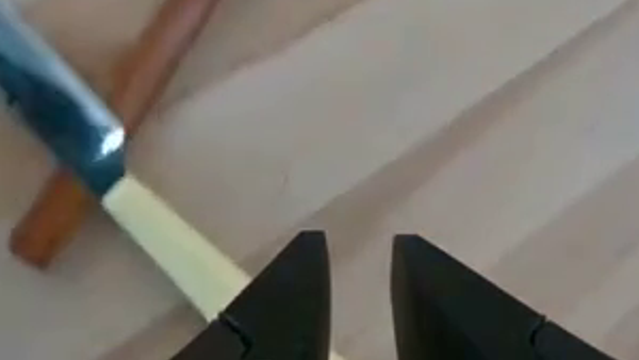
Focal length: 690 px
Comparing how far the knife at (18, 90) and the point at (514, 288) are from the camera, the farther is the point at (514, 288).
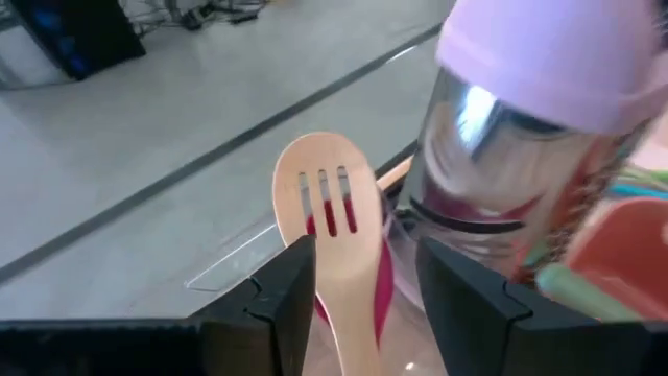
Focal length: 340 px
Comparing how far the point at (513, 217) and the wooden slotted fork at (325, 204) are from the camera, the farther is the wooden slotted fork at (325, 204).
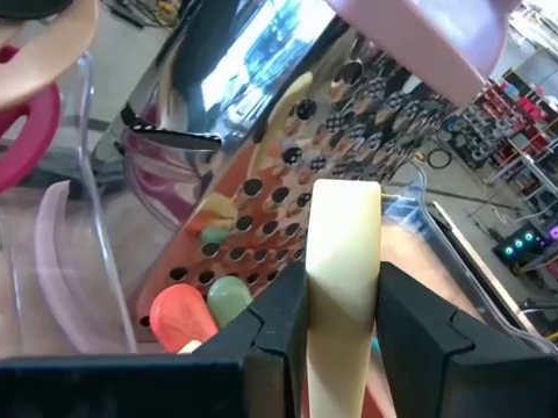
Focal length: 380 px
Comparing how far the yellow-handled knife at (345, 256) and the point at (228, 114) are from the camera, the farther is the point at (228, 114).
